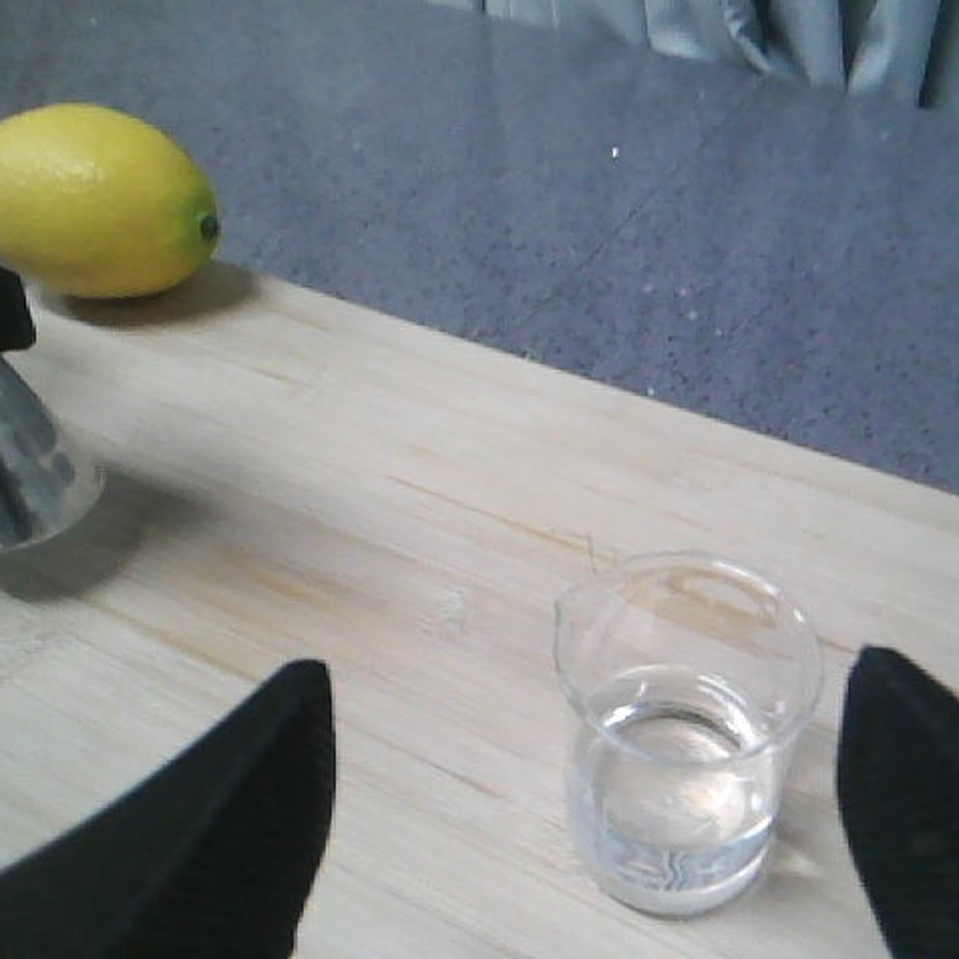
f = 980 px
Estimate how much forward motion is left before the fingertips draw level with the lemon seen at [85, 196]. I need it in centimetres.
23.3 cm
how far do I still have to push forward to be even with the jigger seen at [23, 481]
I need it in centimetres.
13.0 cm
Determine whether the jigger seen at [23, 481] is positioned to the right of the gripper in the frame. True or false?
false
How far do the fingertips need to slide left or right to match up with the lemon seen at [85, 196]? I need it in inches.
left: 6.4 in
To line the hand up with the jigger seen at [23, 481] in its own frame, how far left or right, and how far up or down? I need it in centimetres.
left: 14.1 cm, then down: 2.1 cm
